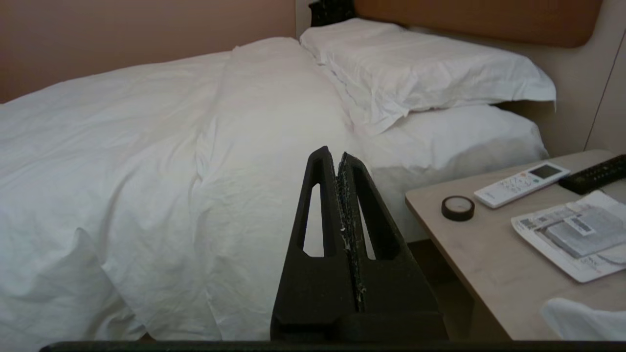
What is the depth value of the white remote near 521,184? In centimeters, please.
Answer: Roughly 60.0 cm.
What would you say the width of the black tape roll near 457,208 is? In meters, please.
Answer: Best guess: 0.056 m.
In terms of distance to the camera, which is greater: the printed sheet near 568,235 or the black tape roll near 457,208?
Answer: The black tape roll is further away.
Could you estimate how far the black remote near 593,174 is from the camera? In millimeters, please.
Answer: Depth: 599 mm.
